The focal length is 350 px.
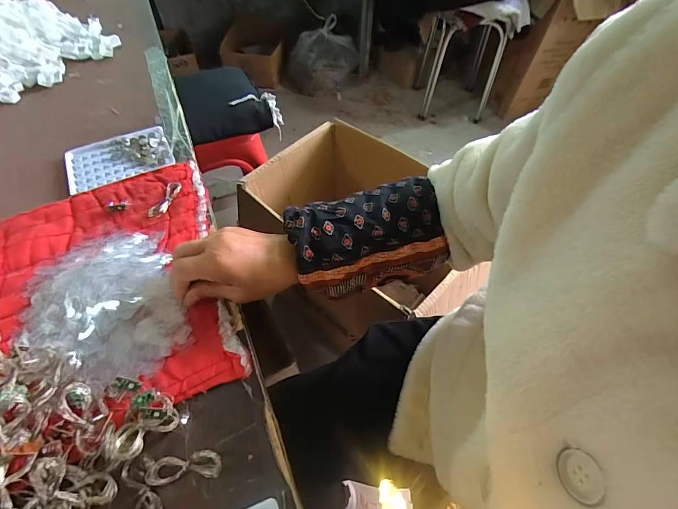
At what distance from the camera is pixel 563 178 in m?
0.199

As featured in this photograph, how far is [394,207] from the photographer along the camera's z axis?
0.353m

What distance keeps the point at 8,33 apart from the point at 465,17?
140.0 centimetres

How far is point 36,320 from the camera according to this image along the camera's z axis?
32.8cm

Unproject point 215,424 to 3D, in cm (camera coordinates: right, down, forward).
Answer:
(-10.5, 14.4, 29.3)

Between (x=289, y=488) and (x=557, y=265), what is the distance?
9.85 inches

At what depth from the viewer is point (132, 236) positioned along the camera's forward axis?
1.280 ft

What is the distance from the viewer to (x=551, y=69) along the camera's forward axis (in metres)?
1.586

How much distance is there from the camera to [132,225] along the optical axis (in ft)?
1.329

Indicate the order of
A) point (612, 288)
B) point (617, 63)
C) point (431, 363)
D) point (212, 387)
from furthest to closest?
1. point (431, 363)
2. point (212, 387)
3. point (617, 63)
4. point (612, 288)

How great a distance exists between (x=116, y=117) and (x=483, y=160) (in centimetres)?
54.4

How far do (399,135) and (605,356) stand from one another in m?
1.632

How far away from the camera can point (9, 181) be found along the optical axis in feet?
1.490

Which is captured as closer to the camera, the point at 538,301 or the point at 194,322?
the point at 538,301

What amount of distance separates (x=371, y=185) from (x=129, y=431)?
2.852ft

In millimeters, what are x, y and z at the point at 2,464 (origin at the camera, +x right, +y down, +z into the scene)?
(-241, 151, 247)

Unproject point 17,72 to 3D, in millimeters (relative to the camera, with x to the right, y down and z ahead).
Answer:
(-536, -303, 575)

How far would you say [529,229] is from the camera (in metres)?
0.216

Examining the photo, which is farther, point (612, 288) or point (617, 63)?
point (617, 63)

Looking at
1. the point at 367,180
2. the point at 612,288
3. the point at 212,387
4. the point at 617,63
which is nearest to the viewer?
the point at 612,288

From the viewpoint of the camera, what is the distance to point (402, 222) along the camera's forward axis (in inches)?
13.71

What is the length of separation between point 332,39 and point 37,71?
148.3 cm

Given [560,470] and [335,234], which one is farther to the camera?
[335,234]
